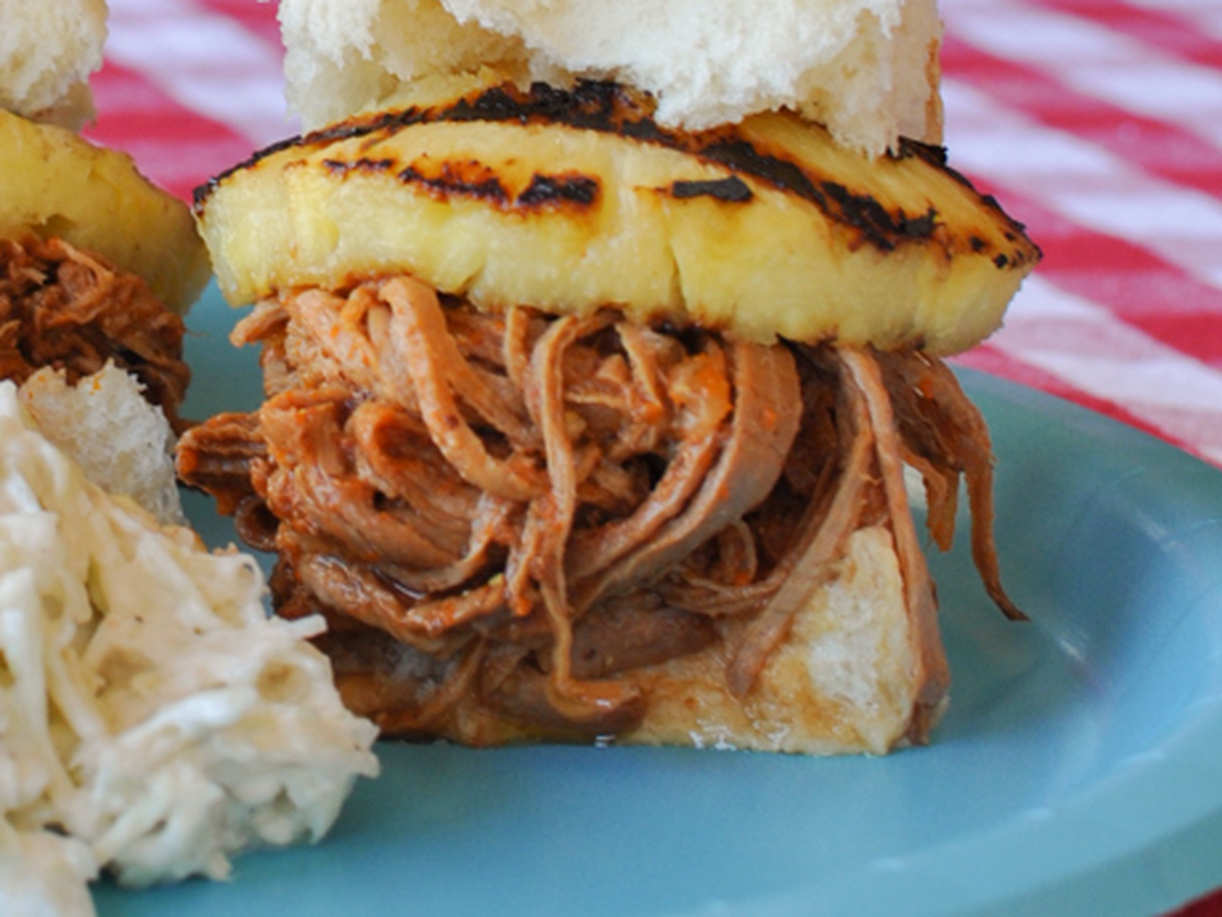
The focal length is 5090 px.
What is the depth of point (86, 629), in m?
0.465
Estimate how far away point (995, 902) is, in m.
0.434
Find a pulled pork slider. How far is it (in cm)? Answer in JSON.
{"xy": [613, 287], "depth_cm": 50.8}
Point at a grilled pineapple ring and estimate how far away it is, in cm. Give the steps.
Pixel: (621, 218)
Edges: (208, 186), (1035, 255)
Apparent size = √((1035 - 208)² + (255 - 186)²) = 830 px
Actual size ≈ 8.4 cm
Distance from the camera = focal length × actual size / apparent size = 5090 × 8.4 / 830 = 51.5 cm
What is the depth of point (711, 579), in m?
0.512
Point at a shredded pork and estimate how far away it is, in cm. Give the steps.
Pixel: (571, 496)
Edges: (184, 473), (990, 504)
Apparent size = √((990 - 184)² + (504 - 473)²) = 807 px
Actual size ≈ 8.0 cm
Distance from the camera = focal length × actual size / apparent size = 5090 × 8.0 / 807 = 50.5 cm
